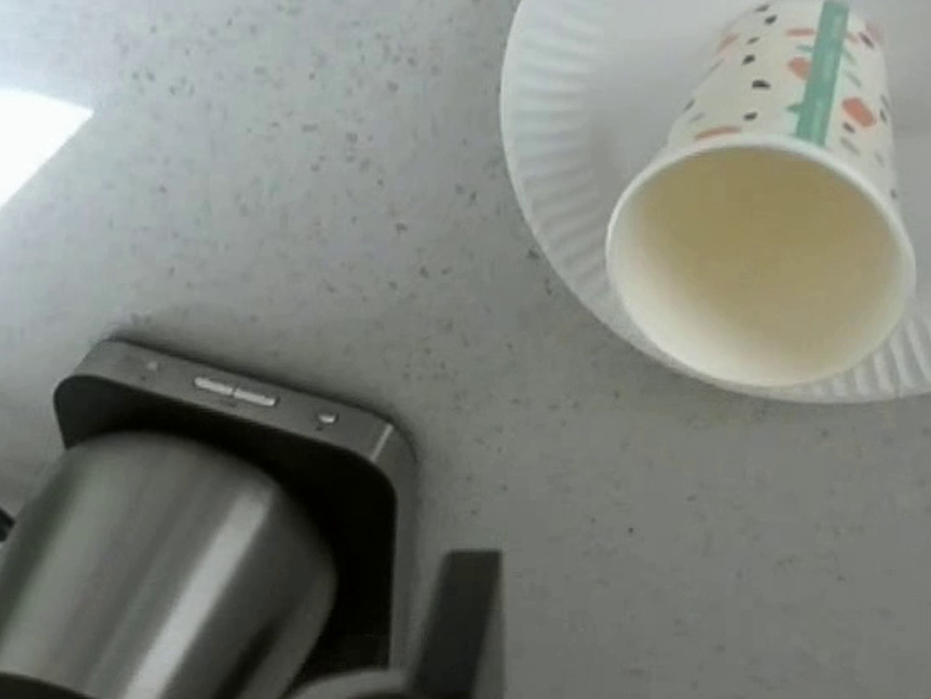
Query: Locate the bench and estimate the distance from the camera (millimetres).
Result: (862, 581), 579 mm
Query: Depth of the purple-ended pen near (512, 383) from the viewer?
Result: Not in frame.
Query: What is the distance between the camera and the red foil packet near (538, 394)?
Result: Not found.
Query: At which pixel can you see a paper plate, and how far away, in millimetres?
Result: (574, 104), 433 mm
